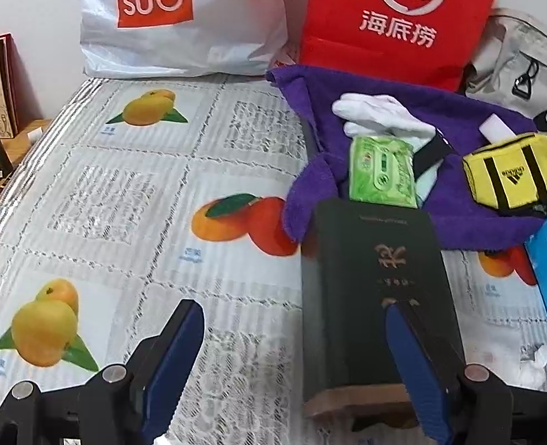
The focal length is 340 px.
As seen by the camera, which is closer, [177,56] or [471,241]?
[471,241]

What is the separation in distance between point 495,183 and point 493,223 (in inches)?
2.88

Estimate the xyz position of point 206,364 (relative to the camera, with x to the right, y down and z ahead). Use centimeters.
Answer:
(-4.1, 8.5, 18.9)

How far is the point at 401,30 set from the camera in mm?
343

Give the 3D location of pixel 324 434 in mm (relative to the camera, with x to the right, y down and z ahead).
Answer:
(28, 124, 169)

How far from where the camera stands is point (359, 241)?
181 mm

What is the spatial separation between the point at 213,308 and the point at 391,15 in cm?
37.0

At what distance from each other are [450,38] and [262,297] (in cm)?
38.1

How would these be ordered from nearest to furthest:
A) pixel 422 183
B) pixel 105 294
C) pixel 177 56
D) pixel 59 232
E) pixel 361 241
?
pixel 361 241, pixel 105 294, pixel 59 232, pixel 422 183, pixel 177 56

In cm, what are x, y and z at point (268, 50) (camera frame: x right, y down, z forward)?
(-0.8, -20.0, 36.0)

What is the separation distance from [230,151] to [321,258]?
6.40 inches

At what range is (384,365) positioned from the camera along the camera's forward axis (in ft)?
0.46

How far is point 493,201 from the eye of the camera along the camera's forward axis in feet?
0.92

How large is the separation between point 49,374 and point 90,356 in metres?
0.03

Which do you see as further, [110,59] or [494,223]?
[110,59]

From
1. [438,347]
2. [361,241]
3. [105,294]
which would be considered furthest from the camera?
[105,294]

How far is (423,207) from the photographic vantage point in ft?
0.92

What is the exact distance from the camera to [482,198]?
0.29 m

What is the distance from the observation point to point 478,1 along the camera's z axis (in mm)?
291

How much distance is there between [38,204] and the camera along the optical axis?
0.24 m

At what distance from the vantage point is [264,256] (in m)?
0.24

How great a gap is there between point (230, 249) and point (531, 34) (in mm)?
485

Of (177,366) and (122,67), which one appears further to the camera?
(122,67)
